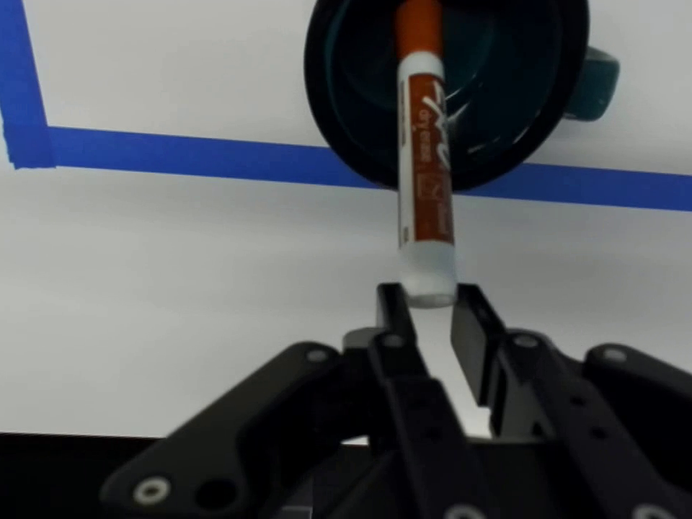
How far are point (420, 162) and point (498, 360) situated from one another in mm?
83

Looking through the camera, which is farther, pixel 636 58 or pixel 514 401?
pixel 636 58

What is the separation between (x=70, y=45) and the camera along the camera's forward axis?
268 millimetres

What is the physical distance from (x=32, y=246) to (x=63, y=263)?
20mm

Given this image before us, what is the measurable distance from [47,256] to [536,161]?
309 millimetres

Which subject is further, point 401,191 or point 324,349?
point 401,191

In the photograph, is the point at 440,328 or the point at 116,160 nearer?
the point at 116,160

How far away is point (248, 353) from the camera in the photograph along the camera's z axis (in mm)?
383

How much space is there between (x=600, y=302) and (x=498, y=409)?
0.278 meters

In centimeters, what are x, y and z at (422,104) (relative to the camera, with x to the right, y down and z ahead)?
(2.8, -5.6, 19.3)

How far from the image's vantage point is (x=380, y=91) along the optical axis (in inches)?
10.49

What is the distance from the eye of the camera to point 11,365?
38.2cm

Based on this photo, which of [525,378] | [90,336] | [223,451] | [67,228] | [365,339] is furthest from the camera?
[90,336]

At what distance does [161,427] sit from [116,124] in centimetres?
24.9

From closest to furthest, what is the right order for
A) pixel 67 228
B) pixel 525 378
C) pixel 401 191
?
pixel 525 378
pixel 401 191
pixel 67 228

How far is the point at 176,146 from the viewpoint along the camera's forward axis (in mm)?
299

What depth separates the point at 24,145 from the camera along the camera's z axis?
0.965 ft

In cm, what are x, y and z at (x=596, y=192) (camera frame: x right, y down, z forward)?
(15.2, -4.1, 32.8)

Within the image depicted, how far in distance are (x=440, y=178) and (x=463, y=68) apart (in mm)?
110

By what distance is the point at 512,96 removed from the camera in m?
0.226

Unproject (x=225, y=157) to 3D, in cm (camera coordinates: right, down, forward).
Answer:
(-7.0, -5.9, 30.4)

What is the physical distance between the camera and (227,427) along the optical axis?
3.76 inches

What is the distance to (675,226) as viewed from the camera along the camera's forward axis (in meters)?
0.344
